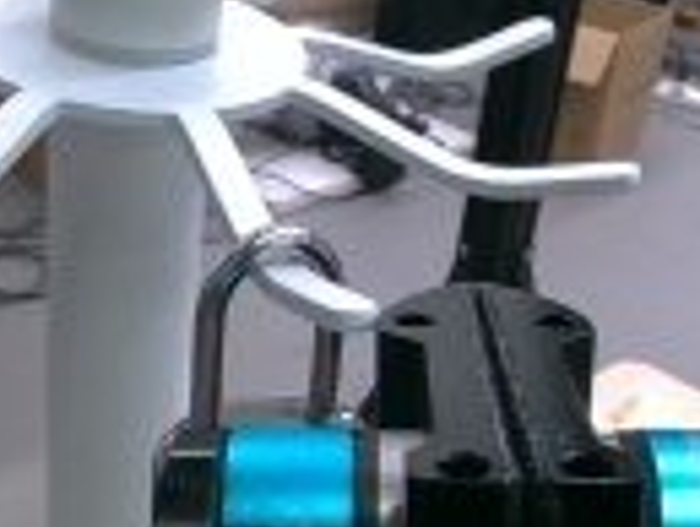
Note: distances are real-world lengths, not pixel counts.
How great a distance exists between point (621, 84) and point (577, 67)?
0.508 ft

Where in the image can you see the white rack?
(132, 62)

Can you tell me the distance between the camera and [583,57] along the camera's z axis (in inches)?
108.00

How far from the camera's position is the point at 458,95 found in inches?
132.99

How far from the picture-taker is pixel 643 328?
89.90 inches

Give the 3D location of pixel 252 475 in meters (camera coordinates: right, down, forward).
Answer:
(-0.007, 0.016, 0.086)

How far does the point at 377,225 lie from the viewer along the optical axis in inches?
100.69

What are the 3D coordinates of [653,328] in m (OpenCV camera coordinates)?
(0.592, 0.128, 2.289)

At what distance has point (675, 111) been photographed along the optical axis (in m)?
3.421

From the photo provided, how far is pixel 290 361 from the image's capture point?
2036mm

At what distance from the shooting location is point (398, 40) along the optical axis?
3.527 m

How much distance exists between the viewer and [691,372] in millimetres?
2152
